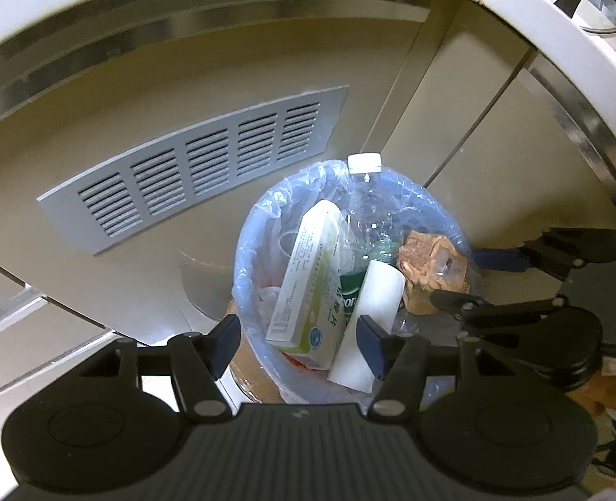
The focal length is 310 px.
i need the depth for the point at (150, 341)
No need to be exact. The camera is 0.44 m from the point at (150, 341).
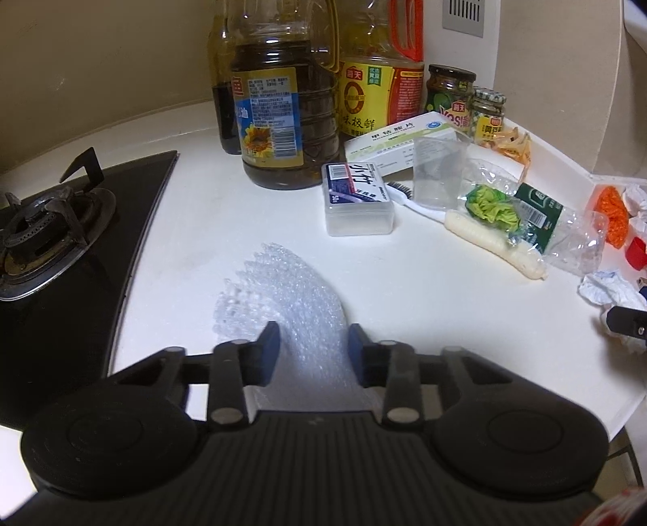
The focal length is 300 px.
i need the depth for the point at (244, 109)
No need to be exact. The camera is 0.25 m from the point at (244, 109).
